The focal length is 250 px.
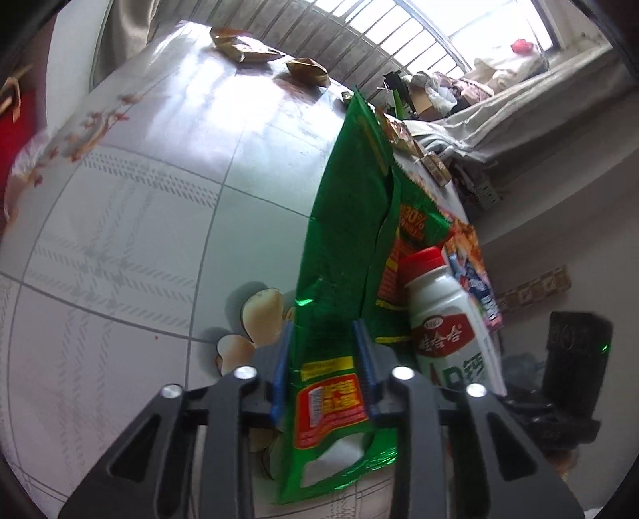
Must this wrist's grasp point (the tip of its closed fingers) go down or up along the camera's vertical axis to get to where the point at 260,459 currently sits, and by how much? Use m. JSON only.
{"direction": "down", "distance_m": 0.066}

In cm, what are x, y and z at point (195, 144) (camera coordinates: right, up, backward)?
(-9.3, 9.3, -15.1)

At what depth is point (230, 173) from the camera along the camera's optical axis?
0.530 feet

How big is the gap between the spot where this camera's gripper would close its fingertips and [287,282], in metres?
0.042

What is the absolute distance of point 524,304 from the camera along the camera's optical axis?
123.3 cm

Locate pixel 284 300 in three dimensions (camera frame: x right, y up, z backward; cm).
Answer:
(-2.1, -1.9, -15.0)

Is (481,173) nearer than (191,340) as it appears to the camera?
No

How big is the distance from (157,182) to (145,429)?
0.452 feet

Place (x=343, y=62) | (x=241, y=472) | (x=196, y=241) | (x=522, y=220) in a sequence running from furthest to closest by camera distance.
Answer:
(x=343, y=62) > (x=522, y=220) > (x=196, y=241) > (x=241, y=472)

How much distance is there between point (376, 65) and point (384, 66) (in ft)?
0.246

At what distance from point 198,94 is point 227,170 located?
0.359ft

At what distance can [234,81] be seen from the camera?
21.1 cm

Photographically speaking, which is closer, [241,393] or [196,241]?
[241,393]

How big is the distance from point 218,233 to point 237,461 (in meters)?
0.125

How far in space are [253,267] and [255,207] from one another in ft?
0.153

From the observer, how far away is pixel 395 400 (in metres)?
0.067

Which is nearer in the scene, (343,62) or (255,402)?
(255,402)

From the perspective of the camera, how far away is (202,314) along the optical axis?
11.6 cm

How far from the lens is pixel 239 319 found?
128 millimetres

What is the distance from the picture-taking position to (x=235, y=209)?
15.3cm

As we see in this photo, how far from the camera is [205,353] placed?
0.358ft

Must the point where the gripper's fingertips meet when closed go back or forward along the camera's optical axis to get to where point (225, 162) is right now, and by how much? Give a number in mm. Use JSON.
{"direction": "forward", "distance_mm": 32}

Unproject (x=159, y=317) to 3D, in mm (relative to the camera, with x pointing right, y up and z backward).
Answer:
(-79, -24, -101)

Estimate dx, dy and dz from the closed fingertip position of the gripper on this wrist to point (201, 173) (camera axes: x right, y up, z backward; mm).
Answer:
(-81, 101, -16)

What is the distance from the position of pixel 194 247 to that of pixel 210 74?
0.224 m

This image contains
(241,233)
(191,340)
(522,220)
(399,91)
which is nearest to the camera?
(191,340)

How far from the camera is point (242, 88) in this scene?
213 millimetres
